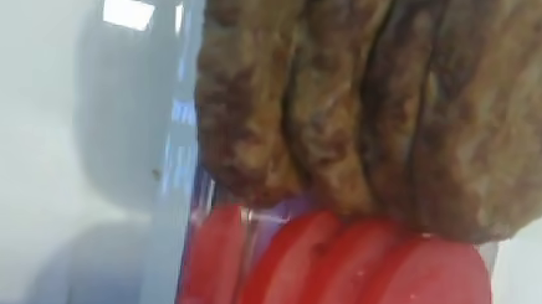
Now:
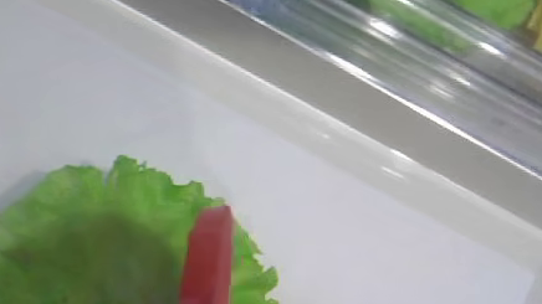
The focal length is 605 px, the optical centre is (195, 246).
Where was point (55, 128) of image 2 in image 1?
out of view
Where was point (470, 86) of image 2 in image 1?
out of view
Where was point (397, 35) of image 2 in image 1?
out of view
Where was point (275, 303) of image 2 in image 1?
out of view
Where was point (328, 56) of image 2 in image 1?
out of view
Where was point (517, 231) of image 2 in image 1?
out of view
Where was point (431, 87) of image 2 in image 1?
out of view
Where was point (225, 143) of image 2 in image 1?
out of view
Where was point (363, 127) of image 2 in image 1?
out of view
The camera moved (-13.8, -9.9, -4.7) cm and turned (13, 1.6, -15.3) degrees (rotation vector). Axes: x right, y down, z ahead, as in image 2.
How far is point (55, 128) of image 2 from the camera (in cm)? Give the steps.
In image 1: out of view, so can't triangulate
Estimated depth: about 22.0 cm
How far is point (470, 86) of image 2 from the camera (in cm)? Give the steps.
In image 1: out of view, so can't triangulate
Estimated depth: about 21.8 cm
